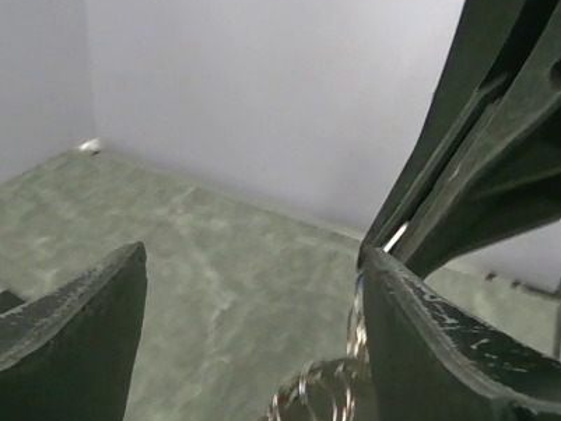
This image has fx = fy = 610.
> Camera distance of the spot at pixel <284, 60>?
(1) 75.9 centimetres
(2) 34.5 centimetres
(1)
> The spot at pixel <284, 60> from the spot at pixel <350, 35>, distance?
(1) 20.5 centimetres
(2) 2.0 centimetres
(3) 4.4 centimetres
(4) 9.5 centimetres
(4)
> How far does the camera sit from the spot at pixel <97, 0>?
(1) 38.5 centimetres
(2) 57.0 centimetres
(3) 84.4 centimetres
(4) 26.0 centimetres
(3)
